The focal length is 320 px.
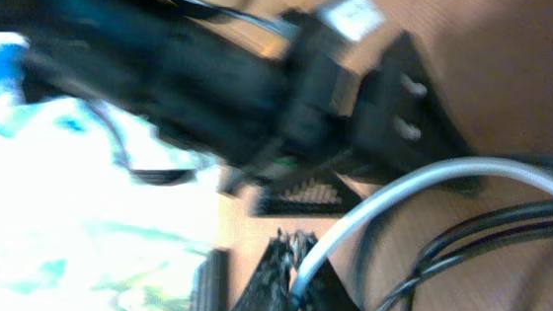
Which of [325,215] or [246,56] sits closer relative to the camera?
[246,56]

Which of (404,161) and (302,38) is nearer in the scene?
(404,161)

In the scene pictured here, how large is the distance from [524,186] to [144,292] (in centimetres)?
127.3

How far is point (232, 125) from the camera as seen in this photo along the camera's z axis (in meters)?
0.132

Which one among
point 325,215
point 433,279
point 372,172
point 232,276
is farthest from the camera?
point 232,276

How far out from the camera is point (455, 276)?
16.5 centimetres

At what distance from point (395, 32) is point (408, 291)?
21.8cm

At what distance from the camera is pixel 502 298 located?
0.471 ft

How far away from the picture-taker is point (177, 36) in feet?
0.416

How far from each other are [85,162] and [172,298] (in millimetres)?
681

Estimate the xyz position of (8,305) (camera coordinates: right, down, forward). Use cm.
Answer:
(-92.3, 51.7, 113.8)

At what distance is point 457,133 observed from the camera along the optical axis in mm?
143

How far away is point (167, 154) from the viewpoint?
147mm

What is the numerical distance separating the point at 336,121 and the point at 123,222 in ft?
3.104

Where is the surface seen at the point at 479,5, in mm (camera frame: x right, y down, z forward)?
(141, -104, 214)

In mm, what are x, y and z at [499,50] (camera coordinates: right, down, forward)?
(137, -64, 189)

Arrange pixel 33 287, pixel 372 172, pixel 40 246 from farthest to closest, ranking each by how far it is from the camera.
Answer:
1. pixel 33 287
2. pixel 40 246
3. pixel 372 172

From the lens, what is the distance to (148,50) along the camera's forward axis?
126 millimetres

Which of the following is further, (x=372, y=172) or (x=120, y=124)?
(x=120, y=124)

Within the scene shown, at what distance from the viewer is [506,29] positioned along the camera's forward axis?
191 mm

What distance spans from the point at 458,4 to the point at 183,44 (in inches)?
8.42

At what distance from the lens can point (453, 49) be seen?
22.0 centimetres

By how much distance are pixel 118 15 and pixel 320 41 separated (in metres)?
0.081
